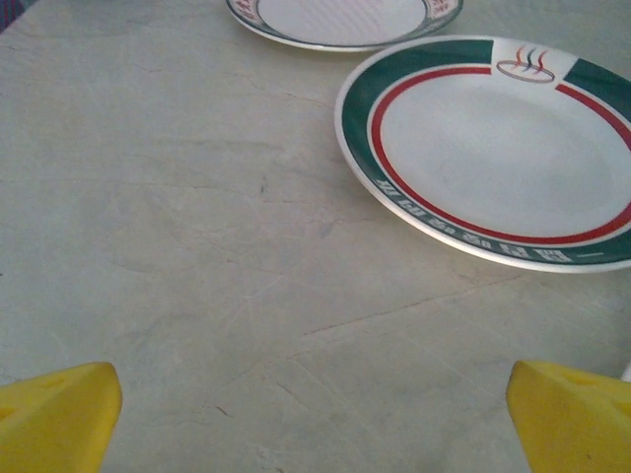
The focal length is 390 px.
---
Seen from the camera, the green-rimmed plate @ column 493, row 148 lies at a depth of 21.3 cm.
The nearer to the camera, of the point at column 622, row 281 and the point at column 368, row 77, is the point at column 622, row 281.
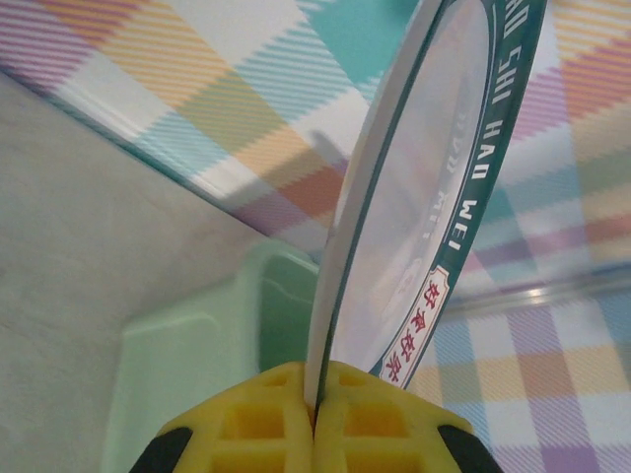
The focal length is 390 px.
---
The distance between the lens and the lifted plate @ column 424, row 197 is 15.8 cm.
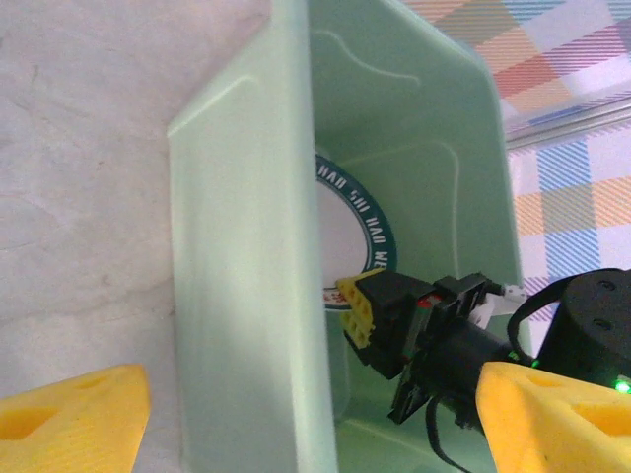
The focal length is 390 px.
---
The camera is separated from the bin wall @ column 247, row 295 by 19.8 cm.
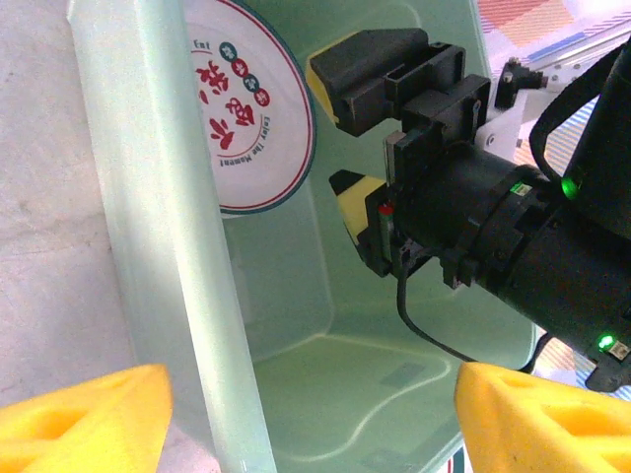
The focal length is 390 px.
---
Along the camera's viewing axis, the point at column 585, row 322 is 13.8 cm out.
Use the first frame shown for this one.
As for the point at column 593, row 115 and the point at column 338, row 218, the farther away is the point at column 593, row 115.
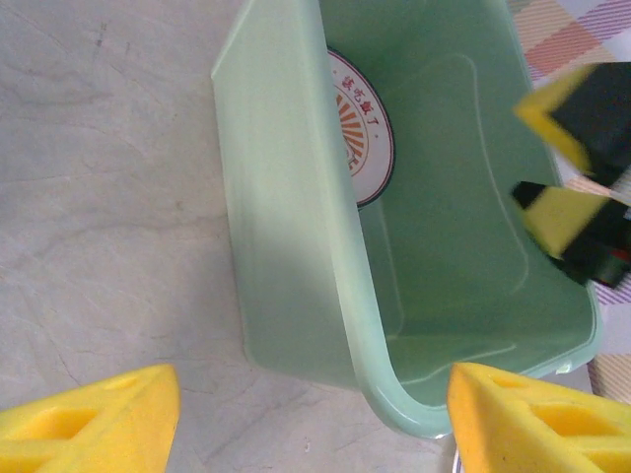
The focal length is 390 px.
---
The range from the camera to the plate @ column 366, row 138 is 42.1 cm.
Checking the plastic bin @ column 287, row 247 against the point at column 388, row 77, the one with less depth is the plastic bin @ column 287, row 247.
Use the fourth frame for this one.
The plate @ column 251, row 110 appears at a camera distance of 32.5 cm.
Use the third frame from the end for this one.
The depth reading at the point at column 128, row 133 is 30.5 cm.
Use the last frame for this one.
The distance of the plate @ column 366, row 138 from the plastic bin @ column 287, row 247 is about 21.7 cm.
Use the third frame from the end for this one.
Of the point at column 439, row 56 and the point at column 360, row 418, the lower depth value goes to the point at column 439, row 56.
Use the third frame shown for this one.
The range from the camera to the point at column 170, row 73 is 33.6 cm.
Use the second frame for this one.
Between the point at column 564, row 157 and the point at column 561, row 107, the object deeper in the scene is the point at column 564, row 157.
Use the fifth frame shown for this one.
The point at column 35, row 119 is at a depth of 28.9 cm.
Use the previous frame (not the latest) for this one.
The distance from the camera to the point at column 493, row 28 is 62.7 cm.
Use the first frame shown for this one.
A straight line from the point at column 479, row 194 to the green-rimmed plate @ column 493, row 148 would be 3.8 cm long.
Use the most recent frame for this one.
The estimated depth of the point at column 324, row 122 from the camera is 19.3 cm.
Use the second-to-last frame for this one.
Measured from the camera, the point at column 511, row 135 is 22.2 cm away.
